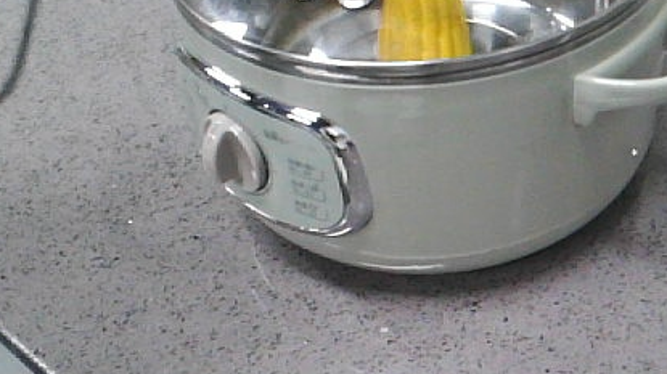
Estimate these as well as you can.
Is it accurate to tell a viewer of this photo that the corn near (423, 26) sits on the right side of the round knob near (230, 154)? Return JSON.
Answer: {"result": "yes"}
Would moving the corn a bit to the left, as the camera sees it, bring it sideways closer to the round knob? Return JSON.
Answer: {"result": "yes"}
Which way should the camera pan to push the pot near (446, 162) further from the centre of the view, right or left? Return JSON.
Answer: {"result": "left"}
